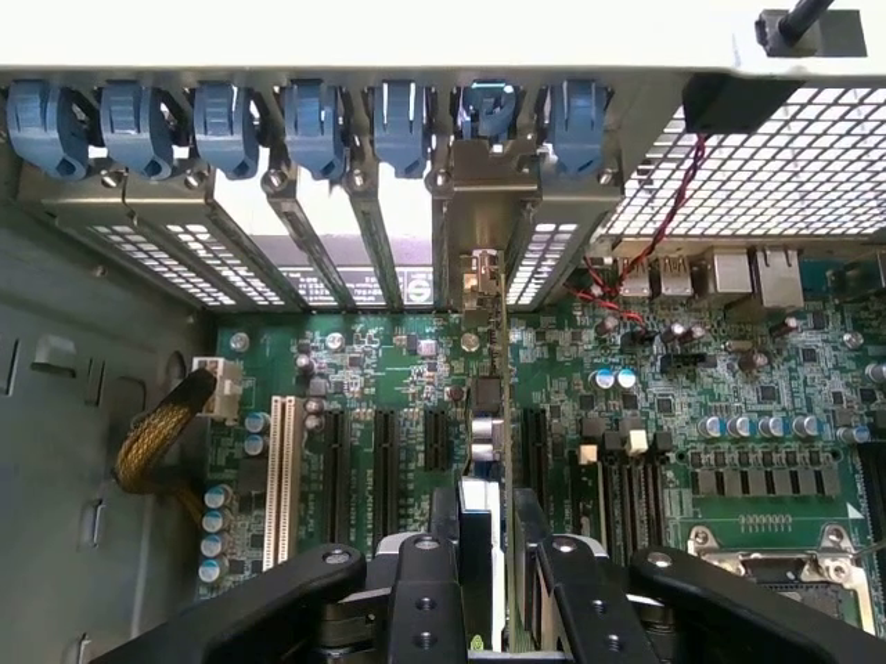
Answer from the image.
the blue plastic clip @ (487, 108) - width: 0.5 inches
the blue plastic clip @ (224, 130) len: 0.8 inches
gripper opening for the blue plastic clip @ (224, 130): 0.5 inches
